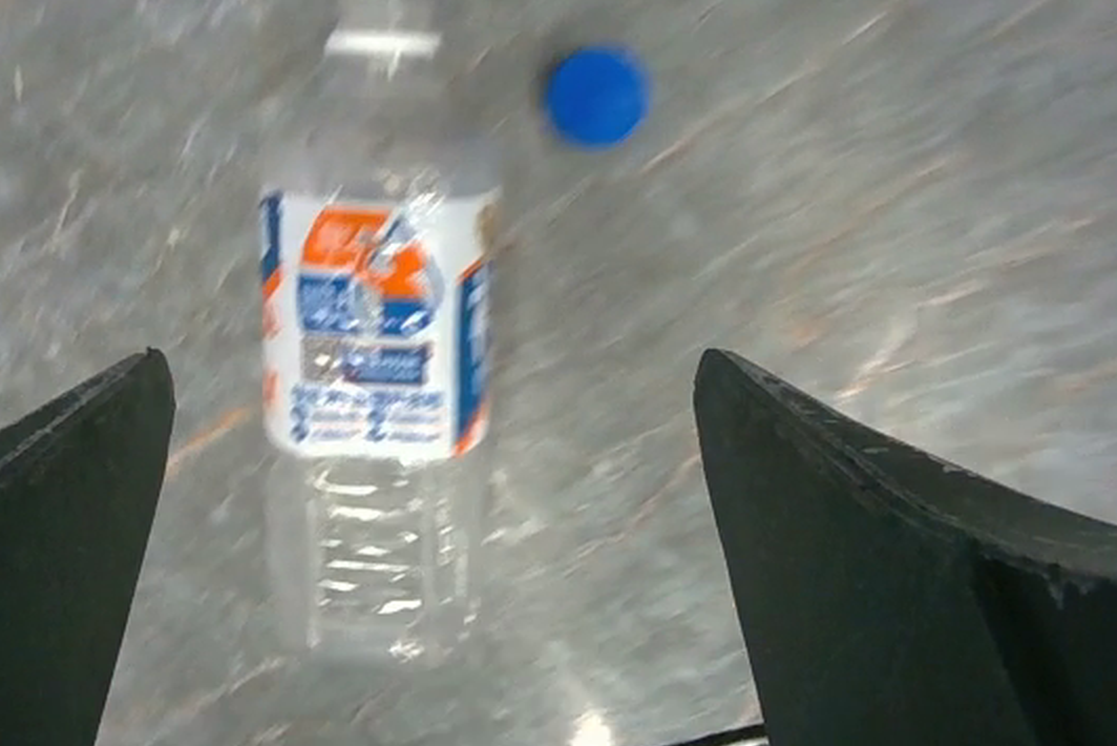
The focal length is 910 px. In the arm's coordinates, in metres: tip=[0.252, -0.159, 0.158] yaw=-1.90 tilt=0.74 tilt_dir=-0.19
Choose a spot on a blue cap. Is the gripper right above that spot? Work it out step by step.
Blue cap: pixel (595, 101)
Where the gripper would land: (477, 281)
Error right in the image ≈ 0.031 m
Error up in the image ≈ 0.046 m
Image right, in the arm's axes = (cos(yaw), sin(yaw)) = (cos(-1.90), sin(-1.90)) = (-0.323, -0.946)
Image up, in the arm's axes = (-sin(yaw), cos(yaw)) = (0.946, -0.323)
Move = error right * image right + error up * image up = 0.031 * (-0.323, -0.946) + 0.046 * (0.946, -0.323) = (0.034, -0.044) m
Target = tip + move = (0.252, -0.159) + (0.034, -0.044) = (0.286, -0.203) m
Length of the move = sqrt(0.034^2 + (-0.044)^2) = 0.056 m
Lined up (within 0.02 m)? 0.056 >= 0.02, so no
